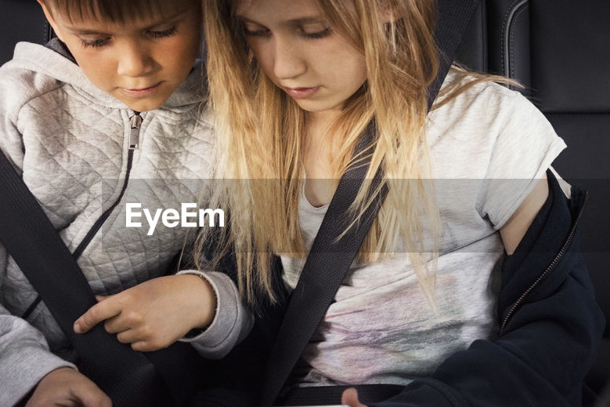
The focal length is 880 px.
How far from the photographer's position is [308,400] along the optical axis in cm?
94

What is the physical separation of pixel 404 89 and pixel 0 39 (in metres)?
0.68

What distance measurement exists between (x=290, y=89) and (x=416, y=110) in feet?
0.44

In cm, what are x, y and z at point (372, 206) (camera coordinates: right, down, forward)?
(7, 0, 93)

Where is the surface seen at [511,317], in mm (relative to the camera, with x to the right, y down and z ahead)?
(208, 115, 900)

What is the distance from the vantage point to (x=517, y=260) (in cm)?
90

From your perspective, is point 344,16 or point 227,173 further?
point 227,173

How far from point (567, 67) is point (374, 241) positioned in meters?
0.49

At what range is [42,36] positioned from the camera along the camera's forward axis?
1.27 meters

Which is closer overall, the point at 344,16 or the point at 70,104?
the point at 344,16

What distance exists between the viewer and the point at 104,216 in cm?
99

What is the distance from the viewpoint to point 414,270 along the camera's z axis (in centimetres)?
93

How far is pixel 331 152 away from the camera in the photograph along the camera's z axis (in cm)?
98

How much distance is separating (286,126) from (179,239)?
0.18m

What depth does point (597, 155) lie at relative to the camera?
1287 millimetres

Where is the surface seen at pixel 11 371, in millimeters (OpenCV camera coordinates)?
(-286, 164, 843)

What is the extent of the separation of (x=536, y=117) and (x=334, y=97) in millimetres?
217

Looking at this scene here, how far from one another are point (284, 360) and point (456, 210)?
0.24 m

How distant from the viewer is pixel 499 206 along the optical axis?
3.01 feet

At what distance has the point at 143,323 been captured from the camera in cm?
90
